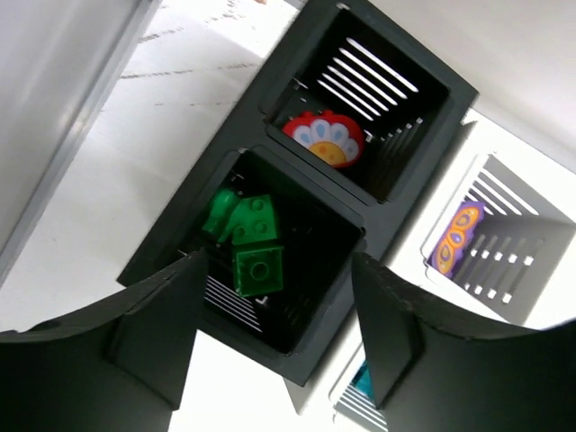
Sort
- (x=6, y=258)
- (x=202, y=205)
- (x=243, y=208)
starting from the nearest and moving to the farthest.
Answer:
(x=202, y=205)
(x=243, y=208)
(x=6, y=258)

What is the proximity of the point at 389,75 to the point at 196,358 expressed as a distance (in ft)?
0.851

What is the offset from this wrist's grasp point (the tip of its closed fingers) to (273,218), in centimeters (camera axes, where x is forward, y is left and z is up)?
(9.4, 0.6, 1.8)

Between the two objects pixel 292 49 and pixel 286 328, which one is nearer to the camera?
pixel 292 49

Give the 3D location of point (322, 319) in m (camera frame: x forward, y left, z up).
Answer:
(0.180, -0.016, -0.050)

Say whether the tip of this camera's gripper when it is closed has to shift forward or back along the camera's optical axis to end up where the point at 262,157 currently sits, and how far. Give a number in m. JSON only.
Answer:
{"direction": "forward", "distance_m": 0.023}

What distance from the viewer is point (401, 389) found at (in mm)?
84

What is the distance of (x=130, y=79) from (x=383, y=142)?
206 mm

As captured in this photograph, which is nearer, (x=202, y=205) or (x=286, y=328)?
(x=202, y=205)

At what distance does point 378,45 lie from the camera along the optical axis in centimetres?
19.2

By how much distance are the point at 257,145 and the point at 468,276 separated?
0.632ft

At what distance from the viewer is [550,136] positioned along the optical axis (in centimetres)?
35.3

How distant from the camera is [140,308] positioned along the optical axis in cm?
8.8

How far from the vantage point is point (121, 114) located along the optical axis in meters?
0.281

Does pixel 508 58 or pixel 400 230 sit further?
pixel 508 58

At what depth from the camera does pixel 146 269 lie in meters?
0.163

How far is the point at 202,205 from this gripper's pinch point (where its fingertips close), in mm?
46

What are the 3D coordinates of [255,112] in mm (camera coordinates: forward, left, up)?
(172, 17, 53)

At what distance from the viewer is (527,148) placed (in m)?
0.364

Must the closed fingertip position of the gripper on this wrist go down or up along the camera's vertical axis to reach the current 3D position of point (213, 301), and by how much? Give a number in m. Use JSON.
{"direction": "down", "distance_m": 0.027}

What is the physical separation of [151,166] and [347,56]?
6.82 inches

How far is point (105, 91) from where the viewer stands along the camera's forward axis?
0.281m

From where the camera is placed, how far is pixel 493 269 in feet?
0.808

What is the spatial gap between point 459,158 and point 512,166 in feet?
0.115

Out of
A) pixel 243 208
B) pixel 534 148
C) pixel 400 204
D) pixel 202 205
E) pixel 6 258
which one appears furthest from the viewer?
pixel 534 148

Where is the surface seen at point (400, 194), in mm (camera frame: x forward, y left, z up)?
(187, -58, 14)

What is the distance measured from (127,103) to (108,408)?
264mm
